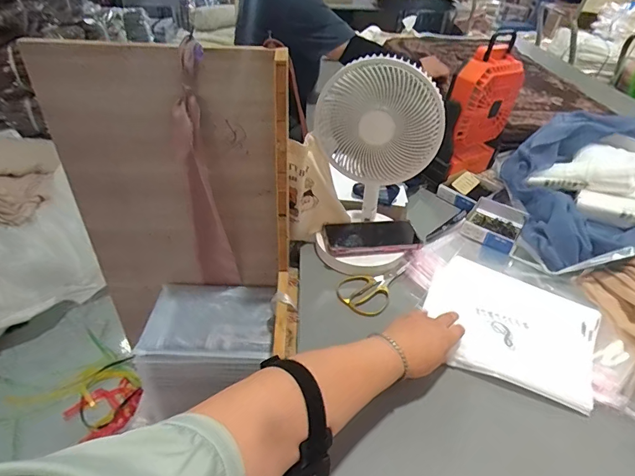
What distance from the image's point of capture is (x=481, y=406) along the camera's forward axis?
0.53 m

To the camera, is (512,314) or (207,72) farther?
(512,314)

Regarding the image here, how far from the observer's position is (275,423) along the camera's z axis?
340mm

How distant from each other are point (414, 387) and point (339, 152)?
1.256 ft

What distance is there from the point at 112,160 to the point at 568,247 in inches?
30.52

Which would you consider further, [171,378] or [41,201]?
[41,201]

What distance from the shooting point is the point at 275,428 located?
1.115ft

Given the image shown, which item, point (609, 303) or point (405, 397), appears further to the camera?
point (609, 303)

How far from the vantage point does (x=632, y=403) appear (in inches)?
20.79

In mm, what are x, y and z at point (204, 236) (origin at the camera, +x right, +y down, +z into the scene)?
(-197, -3, 722)

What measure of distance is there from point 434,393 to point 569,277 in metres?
0.35

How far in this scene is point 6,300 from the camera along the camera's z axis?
4.875ft

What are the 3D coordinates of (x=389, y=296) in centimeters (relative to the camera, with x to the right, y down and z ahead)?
(11.6, 9.4, 66.7)

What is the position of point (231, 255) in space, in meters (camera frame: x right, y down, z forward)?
(-0.157, 0.032, 0.759)

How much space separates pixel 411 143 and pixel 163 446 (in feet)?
1.72

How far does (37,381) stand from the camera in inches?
56.26

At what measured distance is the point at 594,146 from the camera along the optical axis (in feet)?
2.83

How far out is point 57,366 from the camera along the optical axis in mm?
1474

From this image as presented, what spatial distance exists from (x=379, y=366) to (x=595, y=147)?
736 millimetres

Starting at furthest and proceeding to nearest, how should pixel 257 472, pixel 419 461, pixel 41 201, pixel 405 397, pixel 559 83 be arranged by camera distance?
pixel 41 201, pixel 559 83, pixel 405 397, pixel 419 461, pixel 257 472

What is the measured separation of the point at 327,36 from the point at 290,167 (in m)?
0.78

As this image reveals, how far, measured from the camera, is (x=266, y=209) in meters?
0.71

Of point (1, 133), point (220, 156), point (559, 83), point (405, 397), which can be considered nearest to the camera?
point (405, 397)
